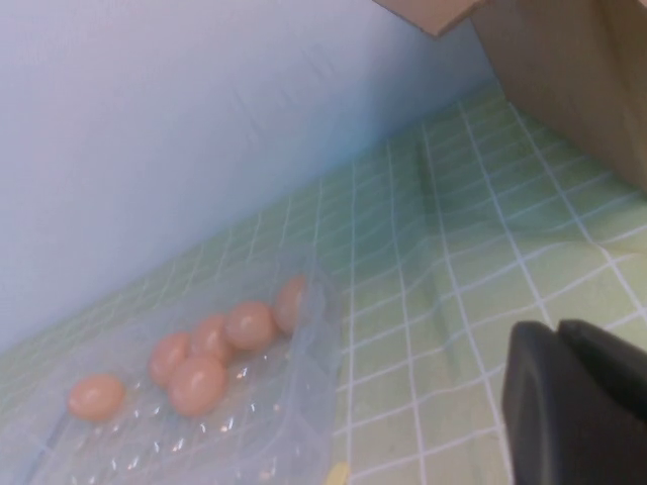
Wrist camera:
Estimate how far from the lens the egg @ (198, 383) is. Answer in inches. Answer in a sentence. The egg @ (198, 383) is at a depth of 18.7 in.
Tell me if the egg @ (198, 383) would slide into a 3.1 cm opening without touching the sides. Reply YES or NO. NO
